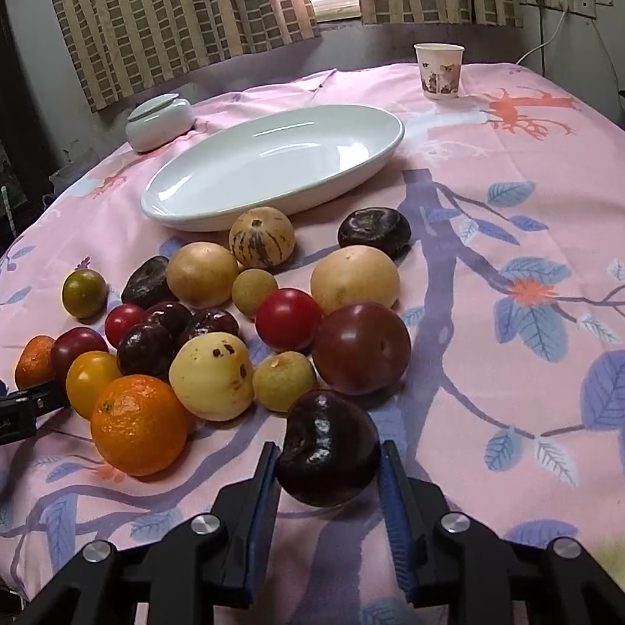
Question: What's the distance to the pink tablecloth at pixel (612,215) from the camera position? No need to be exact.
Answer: 20 cm

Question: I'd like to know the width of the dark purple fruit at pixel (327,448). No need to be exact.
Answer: 3 cm

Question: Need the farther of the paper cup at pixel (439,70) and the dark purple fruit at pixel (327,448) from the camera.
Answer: The paper cup

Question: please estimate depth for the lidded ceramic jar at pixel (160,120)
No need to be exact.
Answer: 53 cm

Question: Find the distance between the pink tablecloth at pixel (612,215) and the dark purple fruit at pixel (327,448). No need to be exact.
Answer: 26 cm

